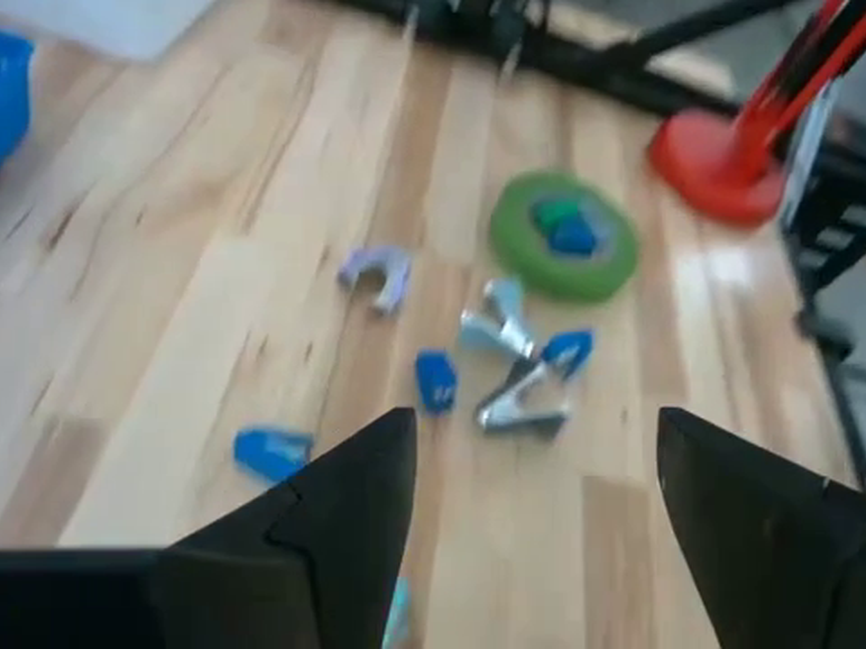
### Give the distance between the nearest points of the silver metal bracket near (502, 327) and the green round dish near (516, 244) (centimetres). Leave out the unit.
1

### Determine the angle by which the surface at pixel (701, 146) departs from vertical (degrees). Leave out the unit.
88

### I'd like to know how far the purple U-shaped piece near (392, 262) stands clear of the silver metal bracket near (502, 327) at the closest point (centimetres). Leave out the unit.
4

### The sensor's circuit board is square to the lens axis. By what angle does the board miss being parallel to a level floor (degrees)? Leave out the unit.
37

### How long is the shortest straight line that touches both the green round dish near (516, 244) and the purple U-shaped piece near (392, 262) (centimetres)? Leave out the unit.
7

